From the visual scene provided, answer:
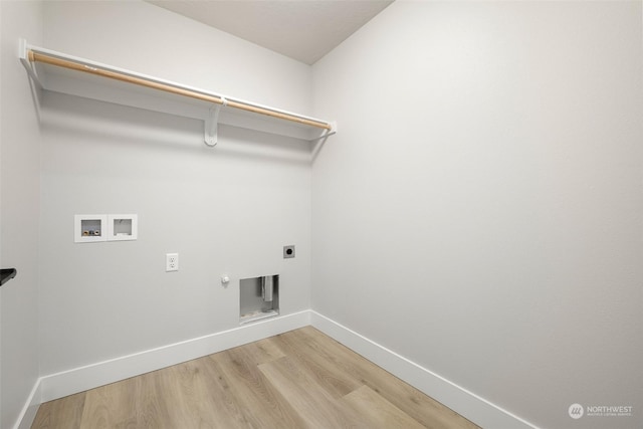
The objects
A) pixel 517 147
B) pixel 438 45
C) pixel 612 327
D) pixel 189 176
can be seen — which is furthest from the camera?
pixel 189 176

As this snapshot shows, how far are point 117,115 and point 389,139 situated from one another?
1.67 metres

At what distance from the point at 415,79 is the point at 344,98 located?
2.08 ft

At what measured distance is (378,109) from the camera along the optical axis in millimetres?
1744

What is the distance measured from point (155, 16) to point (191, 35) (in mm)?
212

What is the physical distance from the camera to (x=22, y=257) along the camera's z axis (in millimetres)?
1149

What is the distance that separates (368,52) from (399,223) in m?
1.22

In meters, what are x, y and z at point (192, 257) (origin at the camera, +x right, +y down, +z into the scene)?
(-0.89, 0.30, 1.79)

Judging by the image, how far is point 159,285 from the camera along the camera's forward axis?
5.52 ft

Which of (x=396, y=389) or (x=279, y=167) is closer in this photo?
(x=396, y=389)

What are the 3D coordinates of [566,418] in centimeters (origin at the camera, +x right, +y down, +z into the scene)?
(95, 79, 101)

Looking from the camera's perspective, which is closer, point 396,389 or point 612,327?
point 612,327

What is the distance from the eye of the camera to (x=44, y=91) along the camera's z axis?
137 centimetres

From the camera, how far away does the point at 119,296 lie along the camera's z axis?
156 centimetres

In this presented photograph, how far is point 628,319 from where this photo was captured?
88 centimetres

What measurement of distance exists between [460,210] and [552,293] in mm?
492

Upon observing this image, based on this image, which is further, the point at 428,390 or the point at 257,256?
the point at 257,256

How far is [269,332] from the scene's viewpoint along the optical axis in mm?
2117

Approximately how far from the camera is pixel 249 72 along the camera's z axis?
2.02 meters

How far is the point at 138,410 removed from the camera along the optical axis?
1.33 meters

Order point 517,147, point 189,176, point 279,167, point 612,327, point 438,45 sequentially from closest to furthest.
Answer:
point 612,327 → point 517,147 → point 438,45 → point 189,176 → point 279,167

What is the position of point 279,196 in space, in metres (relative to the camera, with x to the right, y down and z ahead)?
(-0.35, -0.15, 2.19)

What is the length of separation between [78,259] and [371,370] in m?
1.87
